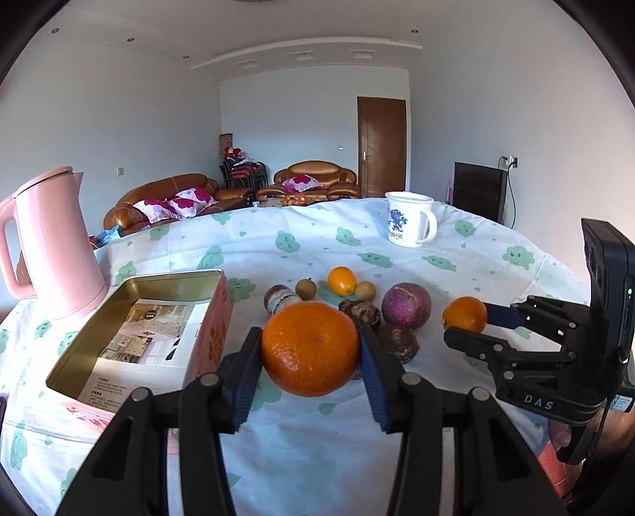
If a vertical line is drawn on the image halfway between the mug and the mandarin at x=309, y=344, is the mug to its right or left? right
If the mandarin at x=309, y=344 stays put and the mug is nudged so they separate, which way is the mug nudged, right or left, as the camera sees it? right
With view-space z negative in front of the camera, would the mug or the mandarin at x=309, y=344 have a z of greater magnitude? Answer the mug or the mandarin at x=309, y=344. the mug
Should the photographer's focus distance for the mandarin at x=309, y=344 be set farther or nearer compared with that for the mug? nearer
